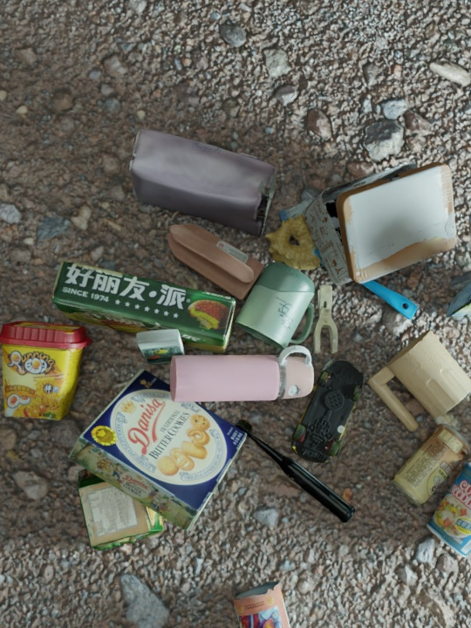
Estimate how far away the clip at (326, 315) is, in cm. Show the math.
Edges: (330, 284), (330, 352)
True span parallel to the image plane ≈ 10.2 cm
Apparent span = 352 − 284 = 68 px
Focal length ≈ 800 px
Distance from the camera = focal length × true span ÷ apparent span = 800 × 10.2 ÷ 68 = 120.0 cm
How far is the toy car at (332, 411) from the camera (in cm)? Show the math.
Edges: (350, 363), (307, 460)
True span parallel to the image plane ≈ 15.5 cm
Apparent span = √((350 − 307)² + (460 − 363)²) = 106 px
Distance from the camera = focal length × true span ÷ apparent span = 800 × 15.5 ÷ 106 = 117.0 cm
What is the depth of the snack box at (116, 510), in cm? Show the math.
Edges: (84, 518), (163, 518)
True span parallel to the image plane ≈ 10.7 cm
Apparent span = 163 − 84 = 79 px
Distance from the camera = focal length × true span ÷ apparent span = 800 × 10.7 ÷ 79 = 108.4 cm
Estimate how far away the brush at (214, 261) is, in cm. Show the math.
Edges: (168, 231), (255, 282)
True span parallel to the image plane ≈ 14.7 cm
Apparent span = √((255 − 168)² + (282 − 231)²) = 101 px
Distance from the camera = focal length × true span ÷ apparent span = 800 × 14.7 ÷ 101 = 116.4 cm
